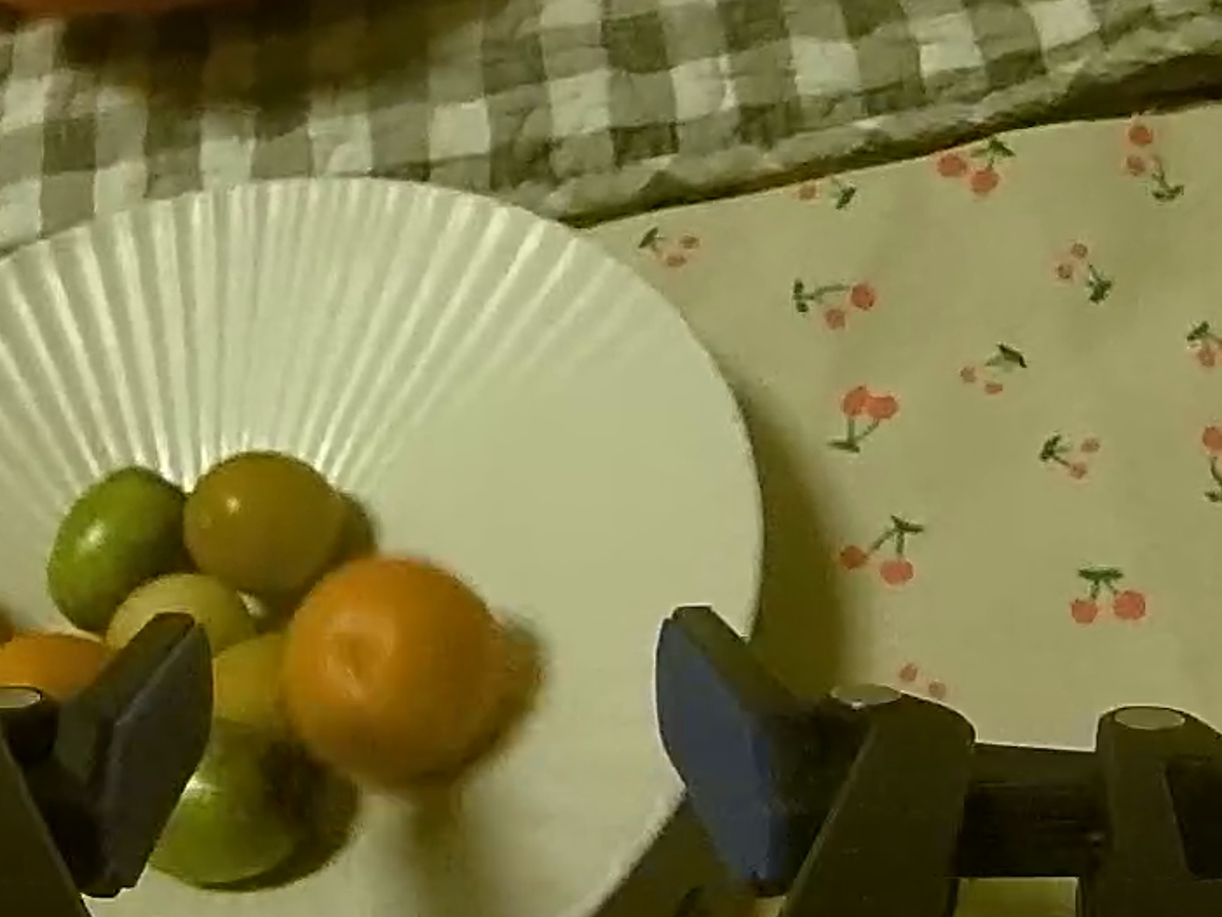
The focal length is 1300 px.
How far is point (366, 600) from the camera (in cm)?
18.9
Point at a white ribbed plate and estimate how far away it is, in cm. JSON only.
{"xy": [525, 424], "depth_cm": 24.3}
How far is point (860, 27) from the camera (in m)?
0.301
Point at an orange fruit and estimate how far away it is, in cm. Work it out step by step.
Location: (400, 666)
Opposite edges: (298, 610), (488, 736)
Size in the image = √((488 − 298)² + (736 − 610)²) = 228 px
Real size ≈ 3.5 cm
Distance from the camera = focal length × real size ÷ size in the image = 1300 × 3.5 ÷ 228 = 20.0 cm
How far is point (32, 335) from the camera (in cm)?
28.7
